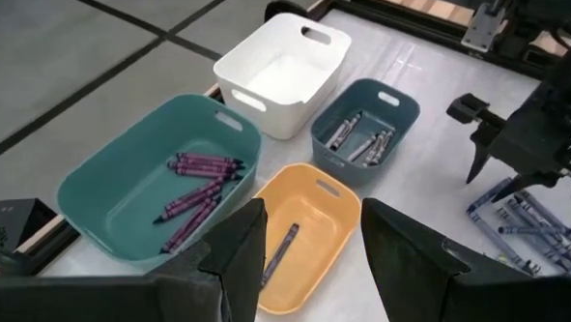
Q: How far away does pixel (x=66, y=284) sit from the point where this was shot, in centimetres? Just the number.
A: 3.6
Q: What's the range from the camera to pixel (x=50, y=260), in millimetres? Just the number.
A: 348
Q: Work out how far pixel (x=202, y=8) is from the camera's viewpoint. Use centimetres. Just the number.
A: 223.8
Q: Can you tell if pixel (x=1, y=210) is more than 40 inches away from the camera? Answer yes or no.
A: No
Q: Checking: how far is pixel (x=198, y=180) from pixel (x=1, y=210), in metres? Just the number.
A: 0.565
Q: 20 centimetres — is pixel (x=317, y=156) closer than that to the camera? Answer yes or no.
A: No
